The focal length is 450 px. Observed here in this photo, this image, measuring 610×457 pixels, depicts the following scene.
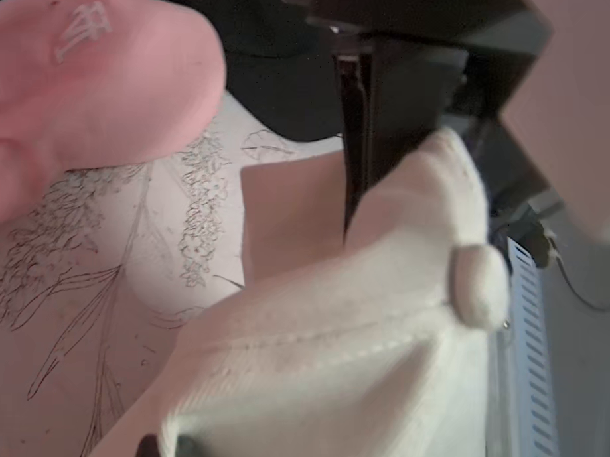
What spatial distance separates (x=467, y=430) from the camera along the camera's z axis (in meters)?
0.099

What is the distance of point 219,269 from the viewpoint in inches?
11.43

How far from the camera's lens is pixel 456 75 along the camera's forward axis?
4.84 inches

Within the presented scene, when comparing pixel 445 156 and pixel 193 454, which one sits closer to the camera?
pixel 193 454

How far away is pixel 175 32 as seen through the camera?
0.946 ft

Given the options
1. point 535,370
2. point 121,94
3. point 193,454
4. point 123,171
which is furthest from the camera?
point 535,370

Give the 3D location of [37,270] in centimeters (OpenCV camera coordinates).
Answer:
(-14.4, 2.3, 21.6)

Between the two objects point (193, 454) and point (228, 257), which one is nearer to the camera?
point (193, 454)

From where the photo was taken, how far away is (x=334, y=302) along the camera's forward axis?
0.295 feet

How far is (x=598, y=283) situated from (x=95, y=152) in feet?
1.712

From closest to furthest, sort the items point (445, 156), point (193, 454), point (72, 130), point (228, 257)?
point (193, 454) < point (445, 156) < point (72, 130) < point (228, 257)

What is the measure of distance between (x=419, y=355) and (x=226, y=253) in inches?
8.69

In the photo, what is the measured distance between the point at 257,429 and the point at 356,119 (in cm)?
8.5

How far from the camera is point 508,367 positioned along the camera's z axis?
0.423m

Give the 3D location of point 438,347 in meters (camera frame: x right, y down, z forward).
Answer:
(0.022, 0.020, 0.091)

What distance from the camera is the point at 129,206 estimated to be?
0.267 m

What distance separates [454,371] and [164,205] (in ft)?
0.745

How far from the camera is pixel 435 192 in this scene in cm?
10.4

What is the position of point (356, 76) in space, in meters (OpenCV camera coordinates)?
(0.012, -0.039, 0.129)

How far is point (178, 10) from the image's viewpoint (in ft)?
0.999

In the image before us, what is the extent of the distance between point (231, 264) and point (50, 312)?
0.399 ft

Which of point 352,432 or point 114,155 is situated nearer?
point 352,432

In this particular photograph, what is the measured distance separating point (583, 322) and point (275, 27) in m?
0.386
